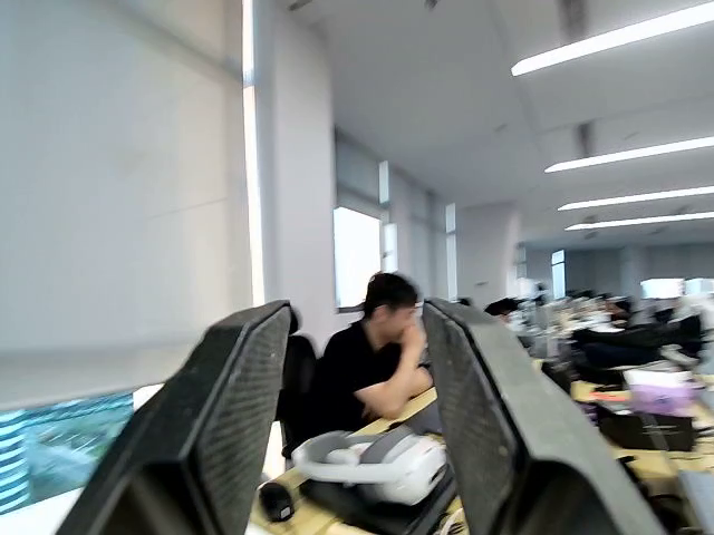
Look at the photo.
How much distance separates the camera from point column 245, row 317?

It's 8 centimeters away.

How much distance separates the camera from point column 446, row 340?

It's 8 centimeters away.

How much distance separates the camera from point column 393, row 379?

It's 103 centimeters away.

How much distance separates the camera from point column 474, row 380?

It's 7 centimeters away.

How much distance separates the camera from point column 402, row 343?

It's 107 centimeters away.

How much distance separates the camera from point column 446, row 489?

It's 64 centimeters away.

